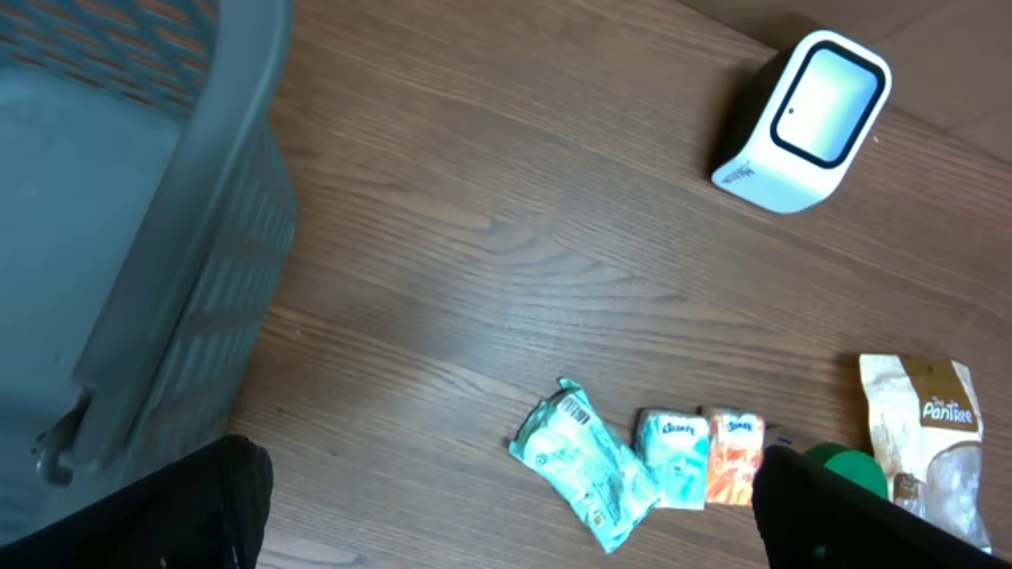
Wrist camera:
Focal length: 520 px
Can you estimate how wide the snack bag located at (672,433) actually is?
5.4 cm
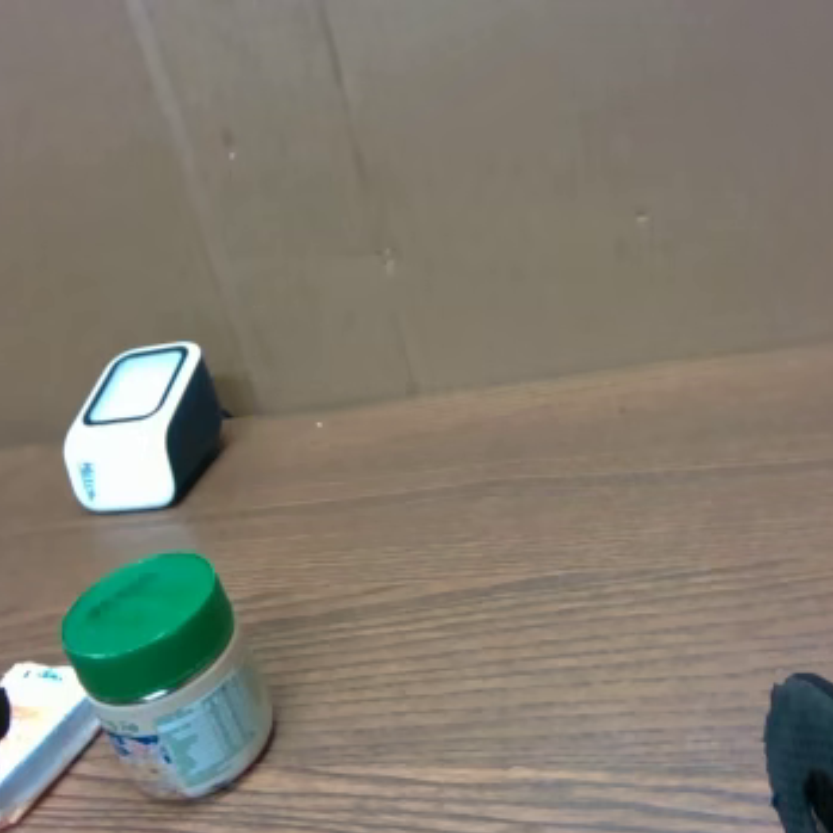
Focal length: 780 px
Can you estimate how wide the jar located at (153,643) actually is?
6.1 cm
